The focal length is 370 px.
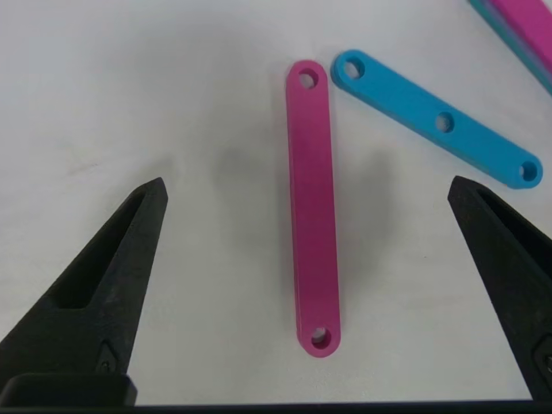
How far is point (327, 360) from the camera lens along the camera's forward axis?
0.166m

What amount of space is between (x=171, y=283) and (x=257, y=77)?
0.097m

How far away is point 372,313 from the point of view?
0.170 metres

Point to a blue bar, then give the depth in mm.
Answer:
(436, 120), 177 mm

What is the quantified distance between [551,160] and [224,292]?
181 millimetres

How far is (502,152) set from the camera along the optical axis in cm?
17.8

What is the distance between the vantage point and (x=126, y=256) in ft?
0.290

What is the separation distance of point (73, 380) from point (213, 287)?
0.100 metres

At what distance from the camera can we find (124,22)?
0.519 feet

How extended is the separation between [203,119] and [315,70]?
0.176 feet

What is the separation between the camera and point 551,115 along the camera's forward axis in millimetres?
193

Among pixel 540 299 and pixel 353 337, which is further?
pixel 353 337

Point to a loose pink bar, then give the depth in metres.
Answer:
[311, 200], 0.160 metres

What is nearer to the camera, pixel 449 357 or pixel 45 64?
pixel 45 64

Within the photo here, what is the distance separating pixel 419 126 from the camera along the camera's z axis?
0.561 feet

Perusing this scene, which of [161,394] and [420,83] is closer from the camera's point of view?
[161,394]

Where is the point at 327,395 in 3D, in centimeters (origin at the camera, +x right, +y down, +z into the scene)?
(2.3, 8.4, 16.5)

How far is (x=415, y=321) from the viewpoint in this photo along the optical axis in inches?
6.83

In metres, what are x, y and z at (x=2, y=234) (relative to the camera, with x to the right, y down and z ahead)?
(-0.107, 0.011, 0.146)
